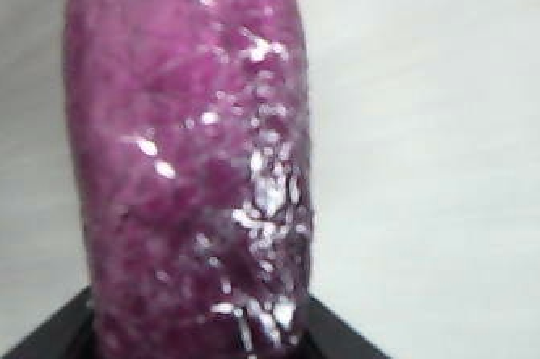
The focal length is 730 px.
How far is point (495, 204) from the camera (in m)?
0.203
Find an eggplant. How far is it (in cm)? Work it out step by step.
Position in the image: (189, 202)
Endpoints: (83, 218), (311, 209)
Size in pixels = √((311 − 83)² + (218 − 209)²) = 228 px
Physical size ≈ 3.0 cm
Depth = focal length × physical size / size in pixels = 730 × 3.0 / 228 = 9.6 cm
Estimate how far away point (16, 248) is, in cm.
17.6
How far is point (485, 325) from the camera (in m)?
0.204
